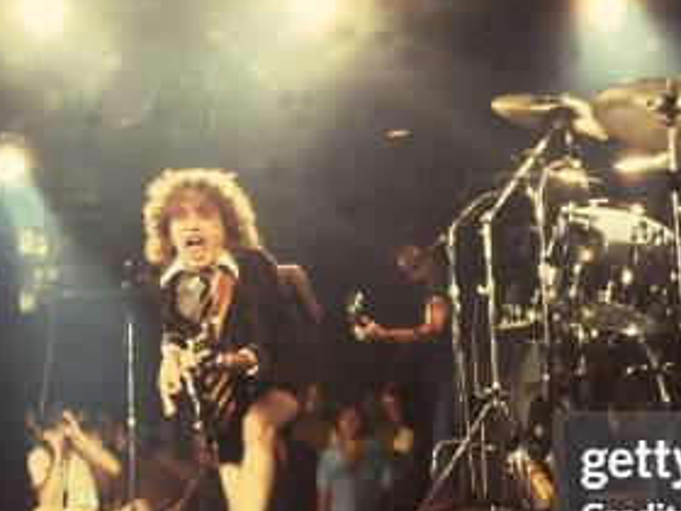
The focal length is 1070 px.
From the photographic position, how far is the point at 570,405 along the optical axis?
5.09 meters

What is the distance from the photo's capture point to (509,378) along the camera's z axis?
21.0ft

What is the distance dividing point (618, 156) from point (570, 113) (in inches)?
120

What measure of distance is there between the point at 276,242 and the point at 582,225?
5.67 m

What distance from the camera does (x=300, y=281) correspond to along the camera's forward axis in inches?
210

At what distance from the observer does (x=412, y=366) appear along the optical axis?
1041cm

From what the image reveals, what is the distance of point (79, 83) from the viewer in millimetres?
8758

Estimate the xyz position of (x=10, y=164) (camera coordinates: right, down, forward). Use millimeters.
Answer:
(-2896, -794, 9784)

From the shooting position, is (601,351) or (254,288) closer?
(254,288)

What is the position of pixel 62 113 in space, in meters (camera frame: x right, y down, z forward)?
(-2.29, -1.17, 9.16)

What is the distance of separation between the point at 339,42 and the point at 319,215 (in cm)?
287

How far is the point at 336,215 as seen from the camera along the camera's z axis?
1073cm

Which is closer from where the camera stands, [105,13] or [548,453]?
[548,453]

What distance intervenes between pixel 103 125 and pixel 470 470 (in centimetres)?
477

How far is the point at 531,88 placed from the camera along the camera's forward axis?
323 inches

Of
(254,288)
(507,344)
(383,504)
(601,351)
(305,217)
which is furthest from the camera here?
(305,217)

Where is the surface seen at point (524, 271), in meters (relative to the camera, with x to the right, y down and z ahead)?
(1.14, 0.10, 6.60)

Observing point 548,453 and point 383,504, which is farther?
point 383,504

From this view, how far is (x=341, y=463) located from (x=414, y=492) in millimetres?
936

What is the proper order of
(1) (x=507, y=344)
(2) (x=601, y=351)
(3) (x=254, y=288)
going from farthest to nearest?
(1) (x=507, y=344)
(2) (x=601, y=351)
(3) (x=254, y=288)

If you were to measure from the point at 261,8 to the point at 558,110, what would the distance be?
9.77 feet

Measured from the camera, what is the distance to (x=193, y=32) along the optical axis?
8.07 m

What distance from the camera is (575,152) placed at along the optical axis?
6030mm
